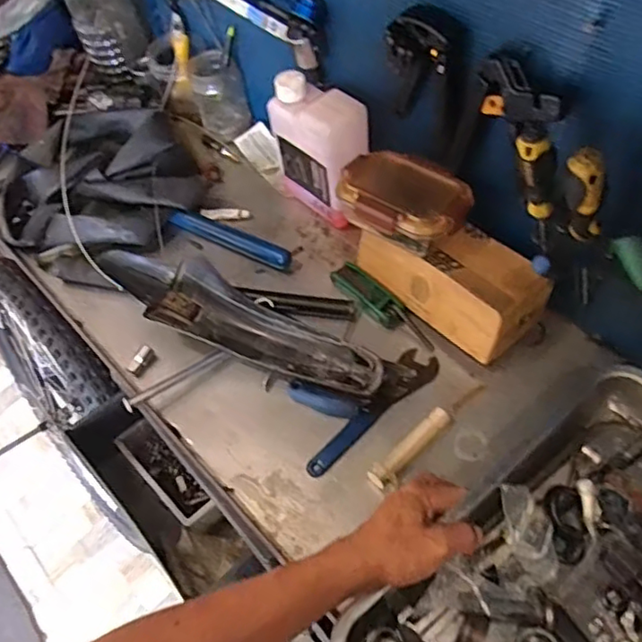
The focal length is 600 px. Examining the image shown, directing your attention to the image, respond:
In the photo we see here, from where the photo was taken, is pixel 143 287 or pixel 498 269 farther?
pixel 143 287

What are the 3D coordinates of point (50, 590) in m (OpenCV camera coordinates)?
(-0.637, 0.635, 1.409)

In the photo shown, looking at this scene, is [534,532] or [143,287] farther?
[143,287]

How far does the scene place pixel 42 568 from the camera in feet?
4.739

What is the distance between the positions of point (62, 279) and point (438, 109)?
0.526 m

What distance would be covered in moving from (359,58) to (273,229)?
25.3cm

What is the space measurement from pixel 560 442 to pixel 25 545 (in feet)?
4.546

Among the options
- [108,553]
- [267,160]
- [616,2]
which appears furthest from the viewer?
[108,553]

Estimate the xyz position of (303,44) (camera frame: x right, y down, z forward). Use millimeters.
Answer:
(-20, -319, 689)

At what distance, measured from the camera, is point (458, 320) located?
26.42 inches

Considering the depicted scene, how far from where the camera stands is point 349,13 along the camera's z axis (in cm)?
66.8

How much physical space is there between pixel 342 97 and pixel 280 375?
1.095 ft

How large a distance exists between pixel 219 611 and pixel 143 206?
0.563 m

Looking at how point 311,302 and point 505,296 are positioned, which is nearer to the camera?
point 505,296

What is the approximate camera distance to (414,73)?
0.618m

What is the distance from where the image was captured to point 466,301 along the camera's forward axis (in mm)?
638

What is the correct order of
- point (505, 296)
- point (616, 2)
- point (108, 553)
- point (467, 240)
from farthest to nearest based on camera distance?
point (108, 553)
point (467, 240)
point (505, 296)
point (616, 2)

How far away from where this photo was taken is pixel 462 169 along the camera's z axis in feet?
2.108

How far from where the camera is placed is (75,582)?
1.425m

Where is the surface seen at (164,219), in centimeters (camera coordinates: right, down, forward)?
(-21.5, -14.0, 82.1)

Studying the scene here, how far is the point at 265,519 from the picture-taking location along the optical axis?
0.615m

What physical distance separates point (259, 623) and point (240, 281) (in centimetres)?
46.6

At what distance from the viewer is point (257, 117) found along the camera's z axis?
0.913m
